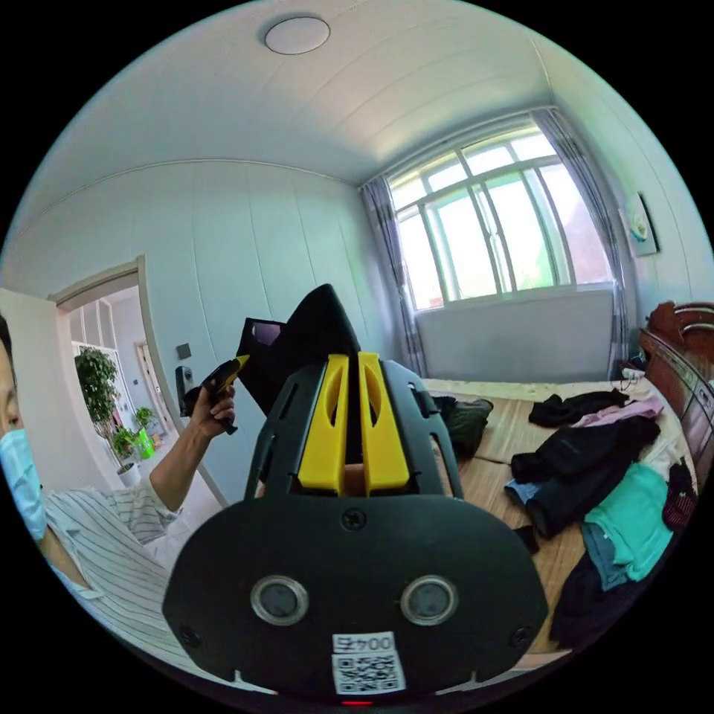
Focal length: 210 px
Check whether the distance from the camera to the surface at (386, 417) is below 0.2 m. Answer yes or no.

Yes.

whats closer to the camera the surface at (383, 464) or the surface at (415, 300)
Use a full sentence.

From the camera's viewpoint, the closer of the surface at (383, 464) and the surface at (415, 300) is the surface at (383, 464).

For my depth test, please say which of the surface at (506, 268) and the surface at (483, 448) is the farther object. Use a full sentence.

Comparing the surface at (483, 448) and the surface at (506, 268), the more distant object is the surface at (506, 268).

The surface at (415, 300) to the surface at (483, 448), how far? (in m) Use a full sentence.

Going straight from the surface at (415, 300) to the surface at (483, 448) covers 2.46 m.

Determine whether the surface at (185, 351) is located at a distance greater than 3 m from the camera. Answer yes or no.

No.

